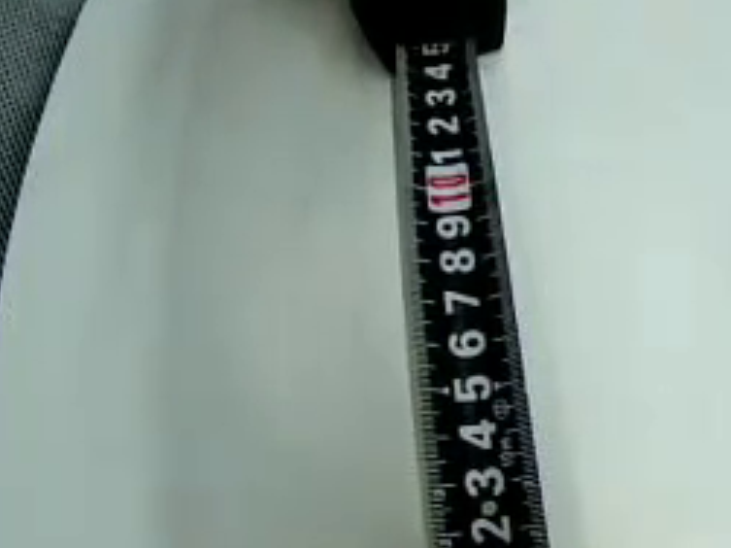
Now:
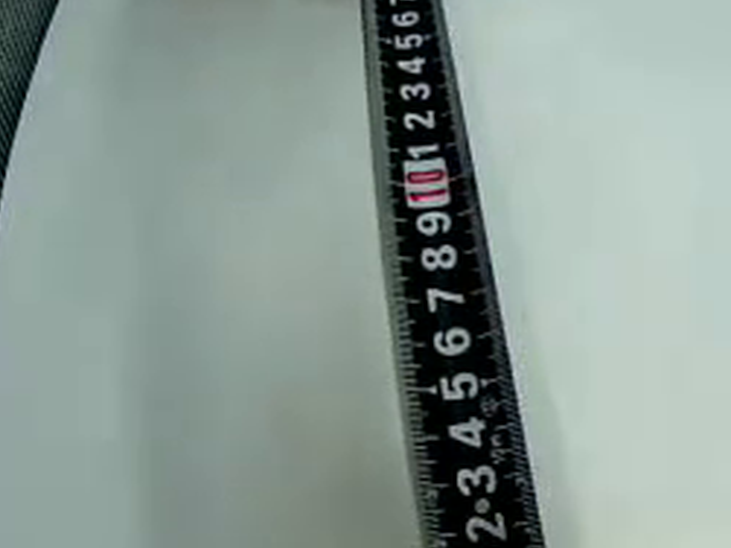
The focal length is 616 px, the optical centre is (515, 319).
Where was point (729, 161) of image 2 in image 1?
out of view
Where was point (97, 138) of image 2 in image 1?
[105, 212]
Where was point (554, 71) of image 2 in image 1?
[607, 191]
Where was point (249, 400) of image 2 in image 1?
[268, 538]
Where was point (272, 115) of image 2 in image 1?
[293, 214]
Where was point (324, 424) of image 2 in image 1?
out of view
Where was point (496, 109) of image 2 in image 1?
[541, 234]
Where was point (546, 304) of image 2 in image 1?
[586, 468]
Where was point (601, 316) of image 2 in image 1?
[643, 484]
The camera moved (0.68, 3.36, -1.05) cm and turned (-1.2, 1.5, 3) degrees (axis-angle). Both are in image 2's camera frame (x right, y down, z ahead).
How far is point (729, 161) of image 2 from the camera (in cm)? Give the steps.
Same point in image 1: out of view, so can't triangulate
Estimated depth ≈ 15.4 cm
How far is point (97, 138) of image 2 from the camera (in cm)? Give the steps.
Same point in image 1: (105, 212)
Lens distortion: too large to triangulate
Estimated depth ≈ 18.0 cm
